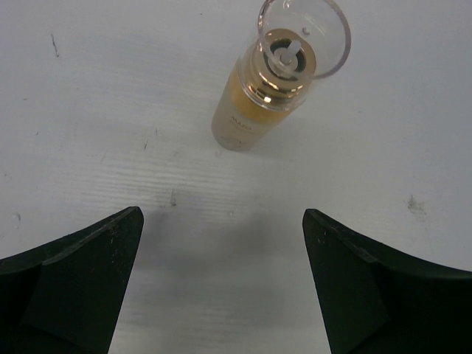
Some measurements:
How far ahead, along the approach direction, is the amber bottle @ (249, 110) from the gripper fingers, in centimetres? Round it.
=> ~3 cm
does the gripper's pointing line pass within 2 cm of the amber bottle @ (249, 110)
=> no
